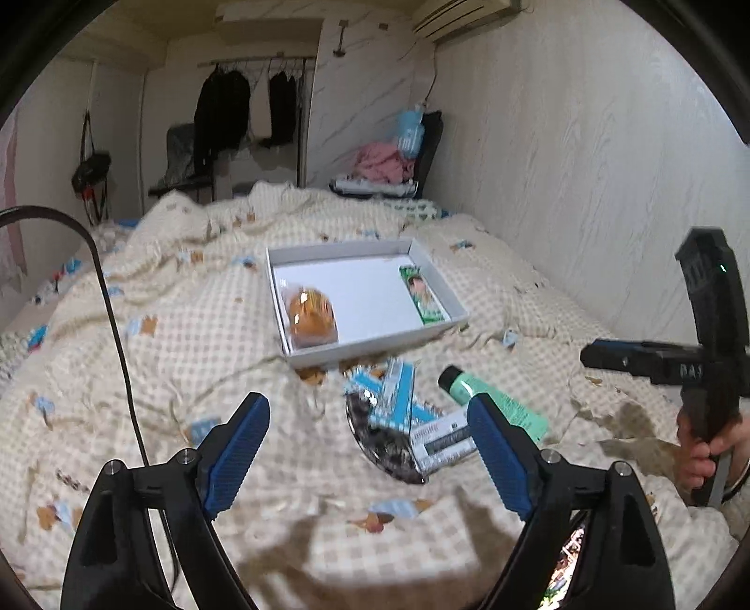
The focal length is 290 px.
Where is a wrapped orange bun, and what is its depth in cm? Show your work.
Position in the image: (311, 316)
Edge pixels: (304, 287), (314, 345)
Apparent size = √((314 - 304)² + (345 - 287)²) = 59 px
True size ≈ 7.7 cm
Distance = focal length · true size / apparent size = 290 · 7.7 / 59 = 37.8 cm
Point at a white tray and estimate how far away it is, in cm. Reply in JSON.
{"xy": [422, 336], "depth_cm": 39.6}
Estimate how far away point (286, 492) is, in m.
0.192
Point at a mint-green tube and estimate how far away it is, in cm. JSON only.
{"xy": [509, 406], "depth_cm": 29.5}
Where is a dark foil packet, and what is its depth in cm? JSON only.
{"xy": [379, 444], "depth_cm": 27.6}
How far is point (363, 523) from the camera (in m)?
0.146
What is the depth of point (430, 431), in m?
0.283
